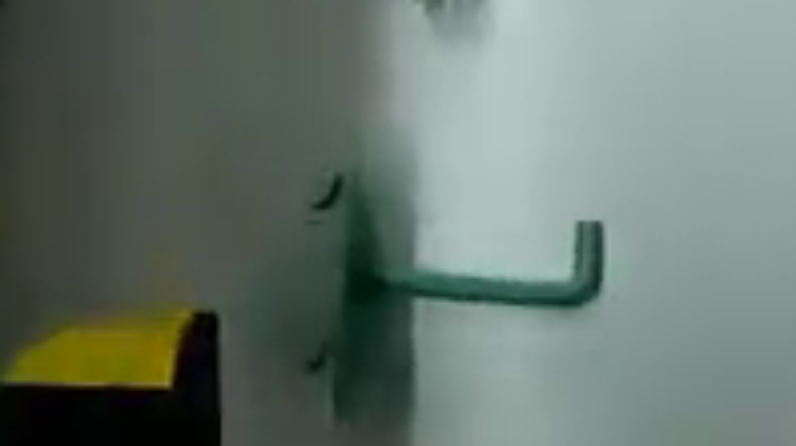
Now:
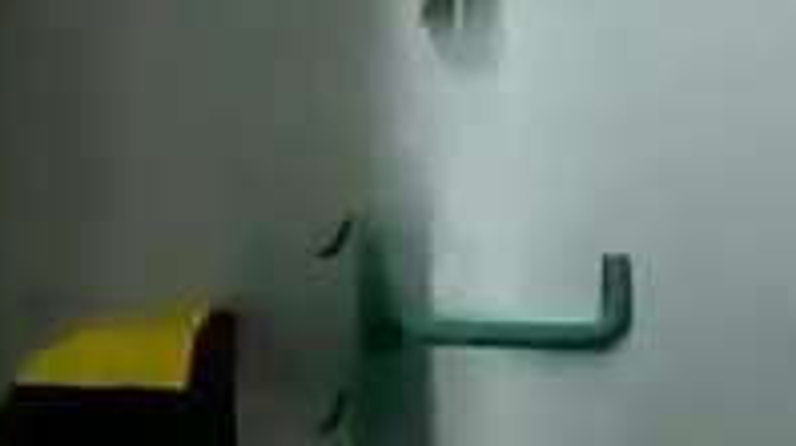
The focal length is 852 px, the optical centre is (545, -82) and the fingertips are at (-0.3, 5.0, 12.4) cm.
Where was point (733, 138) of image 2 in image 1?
[709, 118]
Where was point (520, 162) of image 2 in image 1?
[506, 132]
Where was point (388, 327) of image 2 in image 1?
[373, 281]
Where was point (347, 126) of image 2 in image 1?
[342, 92]
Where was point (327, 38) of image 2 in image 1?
[327, 11]
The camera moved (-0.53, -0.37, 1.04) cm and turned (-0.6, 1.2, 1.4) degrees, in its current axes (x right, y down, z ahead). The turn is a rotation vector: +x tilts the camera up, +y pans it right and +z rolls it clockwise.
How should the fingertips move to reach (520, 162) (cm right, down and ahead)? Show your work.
Match in image 1: (506, 132)
Lens distortion: small
With the camera's turn undone = (506, 132) rotated by (0.6, -1.2, -1.4) degrees = (493, 124)
Disparity in y = 124 - 162 = -38 px
Pixels from centre = 124 - (-82) = 206 px
Depth = (focal length * move down - pixels from centre * move ahead) / disparity = (852 * (-0.37) - 206 * 1.04) / (-38) = (-315.24 - 214.24) / (-38) = -529.48 / (-38) = 13.9 cm
Right of the camera = (x - centre x) * depth / focal length = (520 - 545) * 13.9 / 852 = -0.4 cm
Down from the camera = (y - centre y) * depth / focal length = (162 - (-82)) * 13.9 / 852 = 4.0 cm
Offset = (right, down, depth) - fingertips = (-0.4, 4.0, 13.9) - (-0.3, 5.0, 12.4) = (-0.1, -1.0, 1.5) cm
Would closing now pinch that exact spot? maybe
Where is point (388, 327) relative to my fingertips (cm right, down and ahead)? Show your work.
Match in image 1: (373, 281)
Lens distortion: too large to triangulate
Estimated depth: about 12.0 cm
Right of the camera: about -2.4 cm
Down from the camera: about 6.4 cm
Offset = (right, down, depth) - fingertips = (-2.4, 6.4, 12.0) - (-0.3, 5.0, 12.4) = (-2.1, 1.4, -0.4) cm
Would closing now pinch that exact spot? maybe
